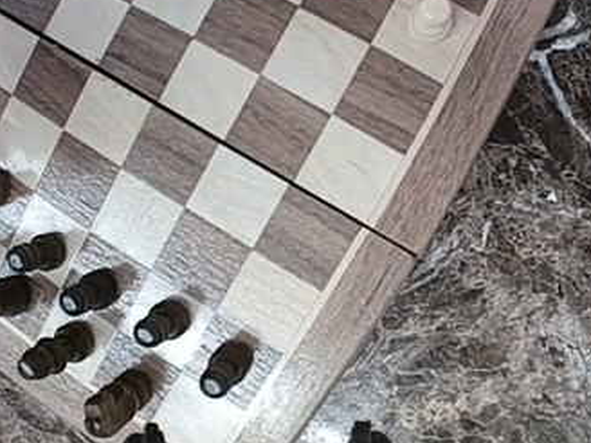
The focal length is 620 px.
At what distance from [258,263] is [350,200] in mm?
42

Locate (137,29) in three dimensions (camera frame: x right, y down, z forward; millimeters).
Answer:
(-62, -75, 230)

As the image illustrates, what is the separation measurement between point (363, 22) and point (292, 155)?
0.056 m

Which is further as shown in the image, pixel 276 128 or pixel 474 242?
pixel 474 242

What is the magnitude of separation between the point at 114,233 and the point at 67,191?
0.027 m

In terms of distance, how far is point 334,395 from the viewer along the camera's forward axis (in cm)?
26.2

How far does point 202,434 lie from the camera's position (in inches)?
9.64

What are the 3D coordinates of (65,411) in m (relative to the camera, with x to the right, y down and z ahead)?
(-0.100, 0.086, 0.253)

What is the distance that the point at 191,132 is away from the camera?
23.1 cm

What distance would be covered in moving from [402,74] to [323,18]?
0.118 ft

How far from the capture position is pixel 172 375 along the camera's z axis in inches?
9.60

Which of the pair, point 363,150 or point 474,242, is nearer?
point 363,150

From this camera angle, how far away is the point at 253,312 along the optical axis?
0.236 m

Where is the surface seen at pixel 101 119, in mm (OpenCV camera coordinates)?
(-77, -40, 236)

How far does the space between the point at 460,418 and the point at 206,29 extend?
194 mm

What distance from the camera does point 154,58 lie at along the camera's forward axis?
0.230 metres

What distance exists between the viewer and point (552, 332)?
24.6 cm

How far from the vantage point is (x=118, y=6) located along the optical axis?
23.0 cm

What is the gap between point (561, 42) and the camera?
0.765 ft

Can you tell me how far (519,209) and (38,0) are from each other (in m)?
0.220
